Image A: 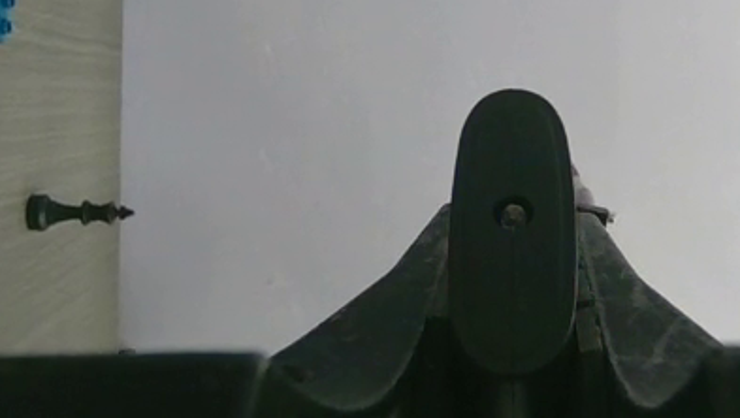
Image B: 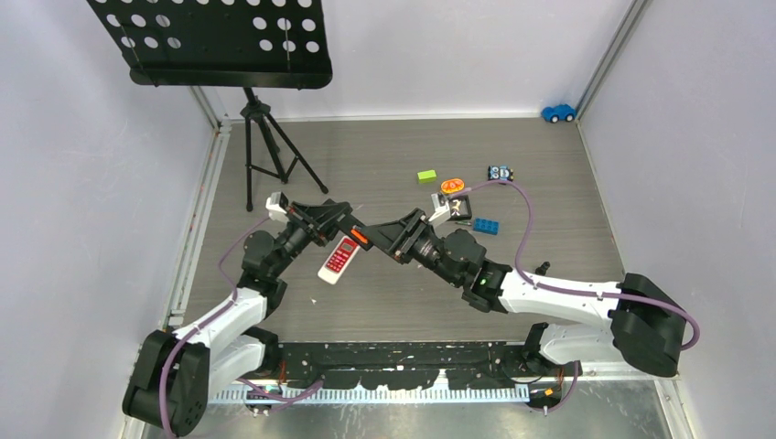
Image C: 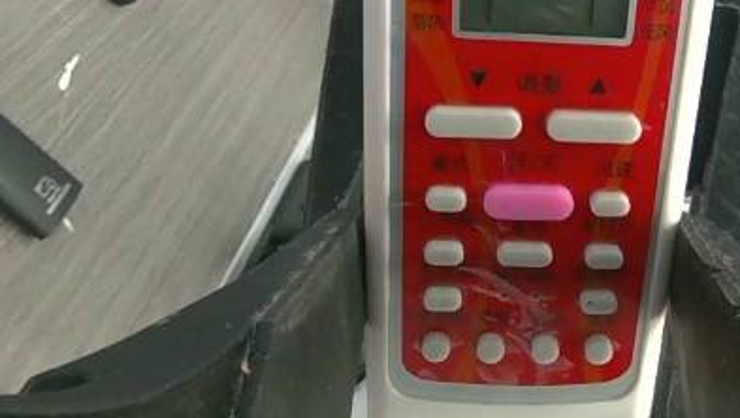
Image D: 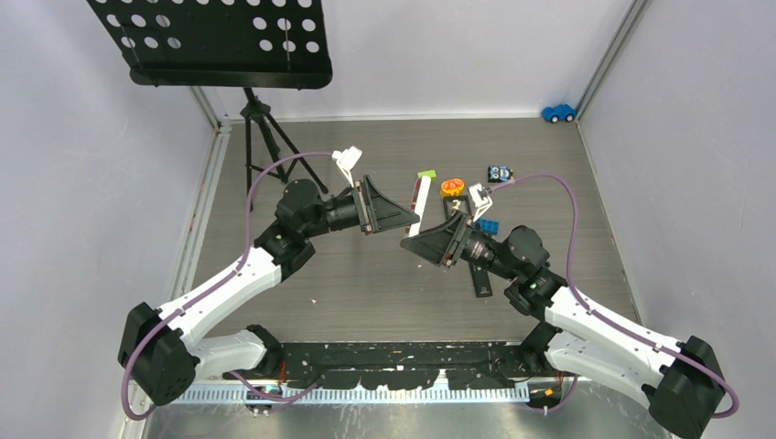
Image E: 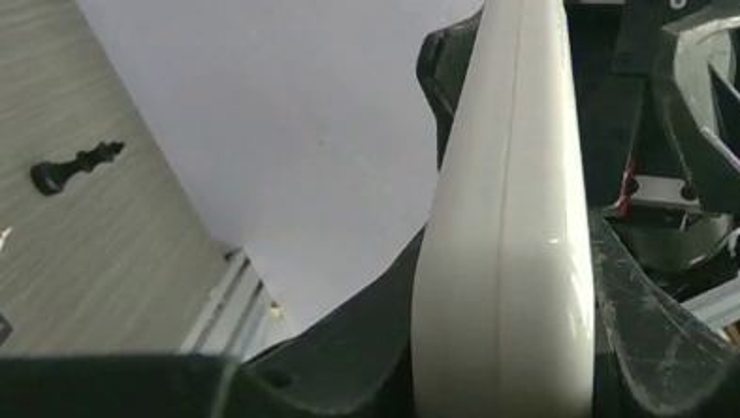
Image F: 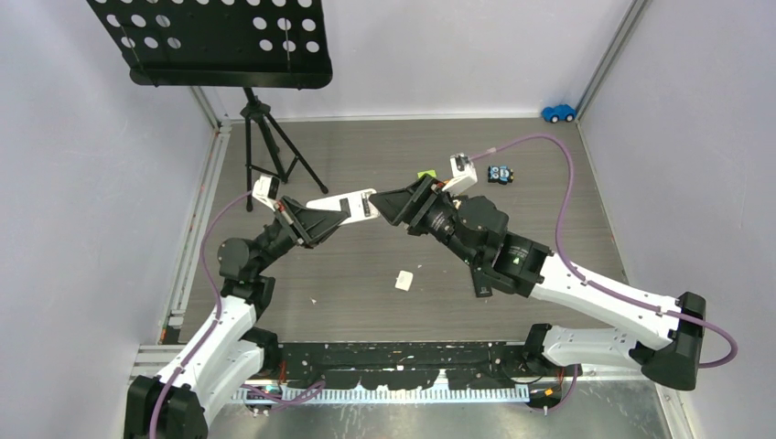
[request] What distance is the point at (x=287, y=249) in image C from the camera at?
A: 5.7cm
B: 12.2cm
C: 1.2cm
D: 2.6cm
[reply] B
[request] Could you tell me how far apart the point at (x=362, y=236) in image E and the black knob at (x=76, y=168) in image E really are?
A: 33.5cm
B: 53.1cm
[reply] A
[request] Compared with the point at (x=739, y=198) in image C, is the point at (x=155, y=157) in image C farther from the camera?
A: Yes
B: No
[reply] A
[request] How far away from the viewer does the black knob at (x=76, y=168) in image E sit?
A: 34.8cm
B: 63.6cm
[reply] B
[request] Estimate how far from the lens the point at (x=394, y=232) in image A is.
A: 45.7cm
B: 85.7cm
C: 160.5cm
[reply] B
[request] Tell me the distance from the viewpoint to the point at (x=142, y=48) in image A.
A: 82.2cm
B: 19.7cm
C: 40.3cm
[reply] A
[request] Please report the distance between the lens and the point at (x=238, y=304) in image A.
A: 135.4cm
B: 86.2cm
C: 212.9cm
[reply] B
